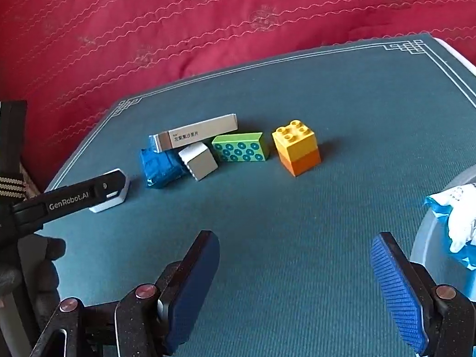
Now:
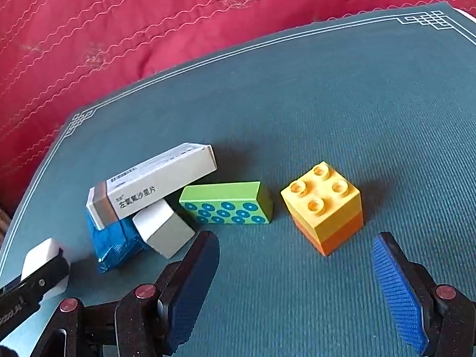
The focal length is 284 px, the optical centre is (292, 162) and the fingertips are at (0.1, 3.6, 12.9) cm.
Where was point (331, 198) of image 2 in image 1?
[298, 134]
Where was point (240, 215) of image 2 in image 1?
[248, 153]
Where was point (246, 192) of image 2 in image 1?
[253, 137]
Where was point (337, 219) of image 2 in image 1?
[301, 148]
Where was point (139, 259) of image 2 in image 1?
[178, 182]
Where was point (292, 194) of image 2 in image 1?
[278, 133]
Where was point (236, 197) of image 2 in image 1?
[247, 139]
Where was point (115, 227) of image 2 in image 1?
[164, 158]
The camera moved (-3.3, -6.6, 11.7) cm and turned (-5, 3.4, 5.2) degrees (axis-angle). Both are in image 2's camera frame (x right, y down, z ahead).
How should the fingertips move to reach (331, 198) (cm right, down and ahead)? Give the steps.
In image 1: (298, 134)
Lens distortion: small
Without the rotation = (298, 134) rotated by (5, -3.4, -5.2) degrees = (277, 109)
Parallax in y = 109 - 198 = -89 px
Pixels from centre = 109 - 162 = -53 px
Depth = (focal length * move down - pixels from centre * move ahead) / parallax = (284 * (-6.6) - (-53) * 11.7) / (-89) = (-1874.4 - (-620.1)) / (-89) = -1254.3 / (-89) = 14.1 cm
Right of the camera = (x - centre x) * depth / focal length = (331 - 292) * 14.1 / 284 = 1.9 cm
Down from the camera = (y - centre y) * depth / focal length = (198 - 162) * 14.1 / 284 = 1.8 cm
From the fingertips = (right, down, depth) - fingertips = (1.9, 1.8, 14.1) - (0.1, 3.6, 12.9) = (1.8, -1.8, 1.2) cm
Is that point where the fingertips would close? no
